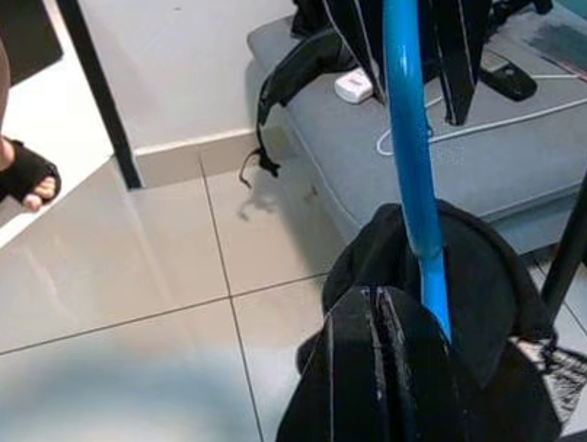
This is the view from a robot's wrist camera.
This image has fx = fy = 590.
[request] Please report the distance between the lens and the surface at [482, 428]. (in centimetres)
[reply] 7.0 centimetres
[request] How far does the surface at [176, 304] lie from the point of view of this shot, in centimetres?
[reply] 101.3 centimetres
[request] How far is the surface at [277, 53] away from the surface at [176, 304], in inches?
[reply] 18.4 inches
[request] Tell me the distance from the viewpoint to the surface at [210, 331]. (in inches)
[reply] 37.8 inches
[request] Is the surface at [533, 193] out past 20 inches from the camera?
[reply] Yes
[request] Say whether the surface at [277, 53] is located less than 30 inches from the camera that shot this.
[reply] No
